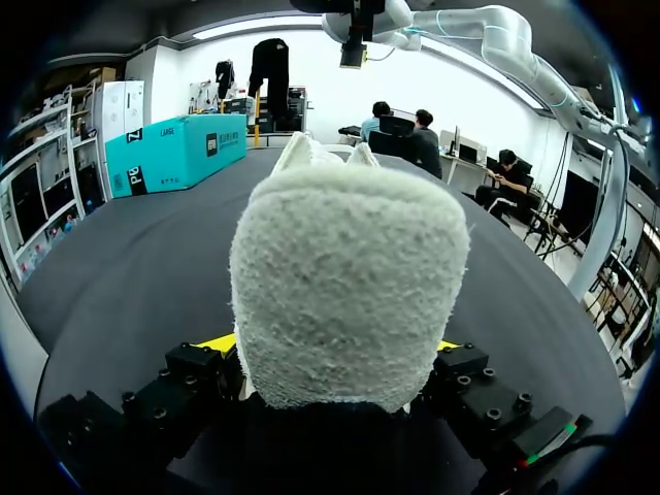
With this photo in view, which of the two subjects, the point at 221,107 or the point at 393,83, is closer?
the point at 221,107

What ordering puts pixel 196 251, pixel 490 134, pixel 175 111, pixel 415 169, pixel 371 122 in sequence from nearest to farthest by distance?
1. pixel 196 251
2. pixel 415 169
3. pixel 371 122
4. pixel 175 111
5. pixel 490 134

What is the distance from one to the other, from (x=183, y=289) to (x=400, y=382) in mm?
176

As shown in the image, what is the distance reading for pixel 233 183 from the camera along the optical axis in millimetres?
400

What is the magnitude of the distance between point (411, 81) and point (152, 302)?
364.6 centimetres

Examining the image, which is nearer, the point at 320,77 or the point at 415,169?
the point at 415,169

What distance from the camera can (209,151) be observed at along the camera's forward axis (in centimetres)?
42.4

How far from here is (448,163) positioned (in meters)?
2.68

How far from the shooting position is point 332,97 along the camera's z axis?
8.148 feet

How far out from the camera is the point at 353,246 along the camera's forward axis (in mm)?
42

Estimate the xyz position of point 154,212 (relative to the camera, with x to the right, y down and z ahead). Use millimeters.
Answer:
(-291, -67, 274)

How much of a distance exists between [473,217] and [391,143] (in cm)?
142.9

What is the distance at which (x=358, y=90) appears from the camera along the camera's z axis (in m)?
2.43

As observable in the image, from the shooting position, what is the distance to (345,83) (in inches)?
93.06

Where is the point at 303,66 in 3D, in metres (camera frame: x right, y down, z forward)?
(-0.340, -2.600, 2.198)

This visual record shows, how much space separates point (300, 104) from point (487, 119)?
10.342ft

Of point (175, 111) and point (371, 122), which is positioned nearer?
point (371, 122)

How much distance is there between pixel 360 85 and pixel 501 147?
2815 millimetres

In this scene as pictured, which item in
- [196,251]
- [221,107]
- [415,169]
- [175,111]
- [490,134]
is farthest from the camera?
[490,134]

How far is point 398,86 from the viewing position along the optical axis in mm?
2367

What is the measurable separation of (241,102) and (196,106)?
3.661ft

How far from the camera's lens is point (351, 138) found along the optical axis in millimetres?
2588

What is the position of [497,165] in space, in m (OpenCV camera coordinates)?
(2.310, -1.191, 2.122)
